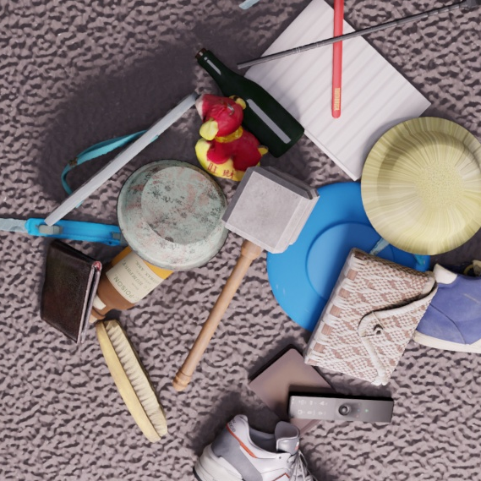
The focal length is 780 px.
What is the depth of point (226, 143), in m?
0.975
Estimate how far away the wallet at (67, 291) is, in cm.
106.5
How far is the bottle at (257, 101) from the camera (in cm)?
102.6
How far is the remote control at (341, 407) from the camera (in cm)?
109.8
